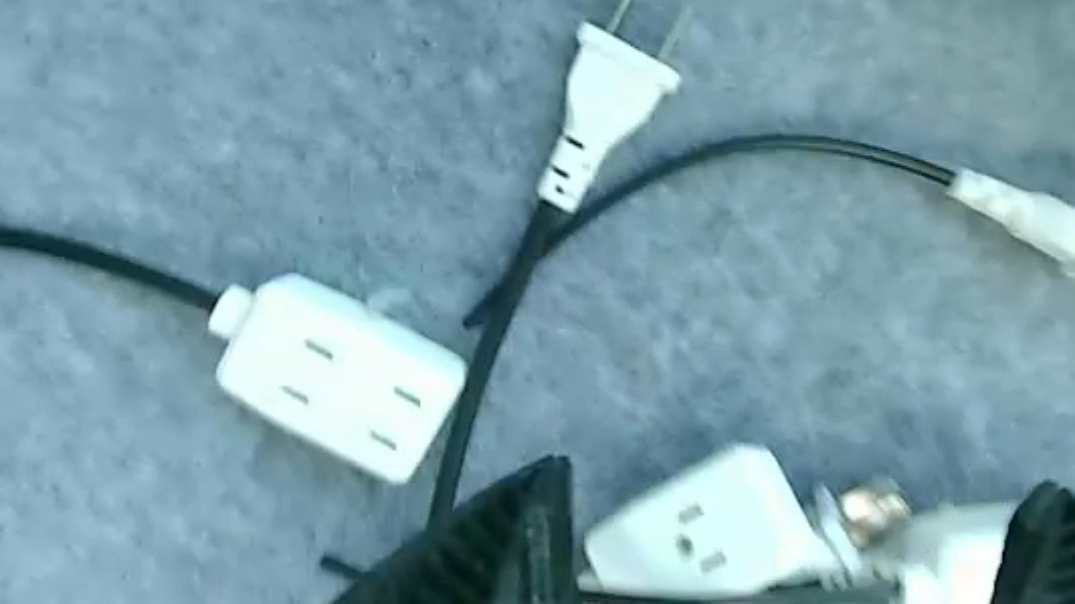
width of the white outlet block in scene: 3 centimeters.
depth at the white outlet block: 20 centimeters.
the white outlet block actual length: 6 centimeters.
sensor-to-loose two-prong plug distance: 20 centimeters.
